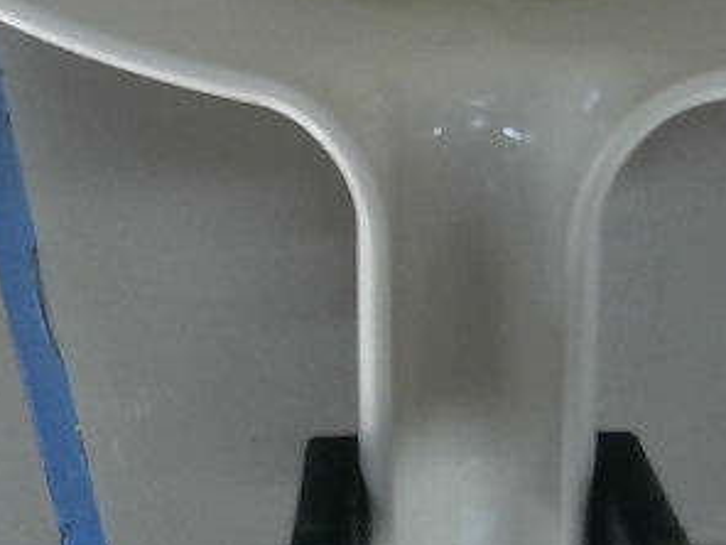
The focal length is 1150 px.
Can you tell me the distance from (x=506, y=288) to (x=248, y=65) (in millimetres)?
46

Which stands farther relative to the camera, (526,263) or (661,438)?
(661,438)

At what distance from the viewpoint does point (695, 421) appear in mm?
241

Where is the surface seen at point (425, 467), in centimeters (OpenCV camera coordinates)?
(0.9, 2.7, 15.7)

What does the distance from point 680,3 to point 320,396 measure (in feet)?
0.372

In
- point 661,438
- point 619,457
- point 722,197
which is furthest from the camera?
point 661,438

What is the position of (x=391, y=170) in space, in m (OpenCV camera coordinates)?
(0.004, -0.014, 0.156)

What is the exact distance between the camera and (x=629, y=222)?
0.738ft

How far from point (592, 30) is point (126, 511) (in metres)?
0.155

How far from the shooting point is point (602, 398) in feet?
0.788

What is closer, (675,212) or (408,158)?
(408,158)

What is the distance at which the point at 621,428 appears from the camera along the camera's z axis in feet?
0.795

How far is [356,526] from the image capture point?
0.464ft

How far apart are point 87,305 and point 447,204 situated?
0.358ft

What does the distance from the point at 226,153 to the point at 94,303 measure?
44mm

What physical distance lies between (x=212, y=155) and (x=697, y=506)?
0.128 metres

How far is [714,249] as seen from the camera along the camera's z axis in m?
0.226

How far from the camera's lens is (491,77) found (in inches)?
6.11

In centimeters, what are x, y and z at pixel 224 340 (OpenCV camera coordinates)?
(-2.9, 1.4, 24.1)

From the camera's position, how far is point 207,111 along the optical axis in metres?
0.222

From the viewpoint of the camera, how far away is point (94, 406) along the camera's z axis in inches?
9.78

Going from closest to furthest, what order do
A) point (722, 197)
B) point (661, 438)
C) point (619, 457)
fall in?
point (619, 457) → point (722, 197) → point (661, 438)
